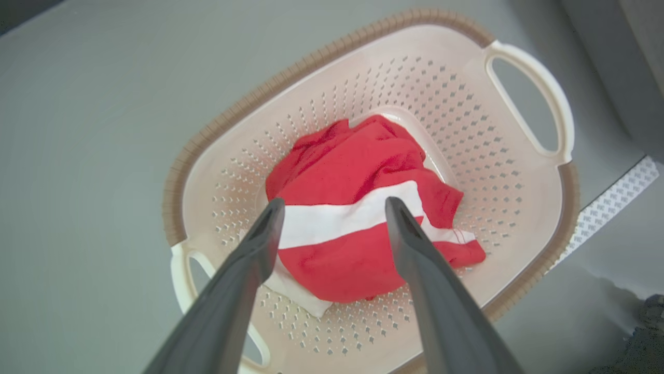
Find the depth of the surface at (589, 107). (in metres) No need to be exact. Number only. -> 0.33
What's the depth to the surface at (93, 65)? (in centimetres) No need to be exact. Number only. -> 28
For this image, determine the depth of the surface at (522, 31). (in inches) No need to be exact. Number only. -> 14
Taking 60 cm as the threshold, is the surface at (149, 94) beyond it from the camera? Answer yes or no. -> No.
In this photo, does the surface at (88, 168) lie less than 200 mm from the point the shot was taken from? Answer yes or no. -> No.
